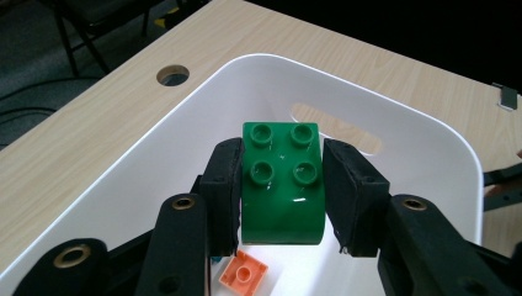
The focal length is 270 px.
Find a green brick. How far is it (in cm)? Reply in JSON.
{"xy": [283, 188], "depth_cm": 8.9}
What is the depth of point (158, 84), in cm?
39.9
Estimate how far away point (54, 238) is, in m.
0.131
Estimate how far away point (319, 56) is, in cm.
44.7
